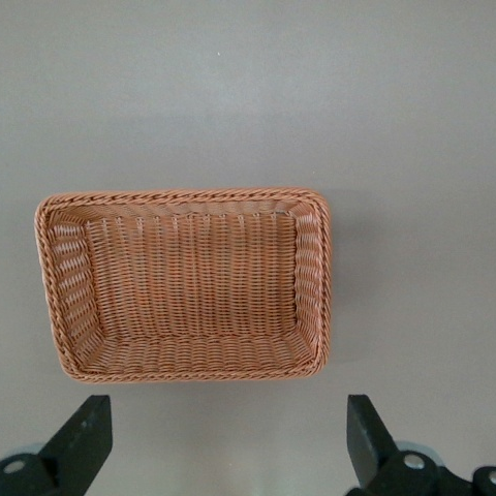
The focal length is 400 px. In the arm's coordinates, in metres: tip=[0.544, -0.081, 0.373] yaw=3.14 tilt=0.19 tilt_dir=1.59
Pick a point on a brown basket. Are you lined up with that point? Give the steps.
Brown basket: pixel (175, 284)
Going straight down, the gripper lands at: (245, 222)
Offset right in the image ≈ -0.097 m
Offset up in the image ≈ -0.083 m
Image right, in the arm's axes = (cos(yaw), sin(yaw)) = (cos(3.14), sin(3.14)) = (-1.000, 0.002)
Image up, in the arm's axes = (-sin(yaw), cos(yaw)) = (-0.002, -1.000)
Move = offset right × image right + offset up × image up = -0.097 × (-1.000, 0.002) + (-0.083) × (-0.002, -1.000) = (0.097, 0.083) m
New position = tip + move = (0.544, -0.081) + (0.097, 0.083) = (0.641, 0.002) m
Distance to move = √(0.097² + 0.083²) = 0.128 m
Lined up (within 0.02 m)? 0.128 ≥ 0.02, so no
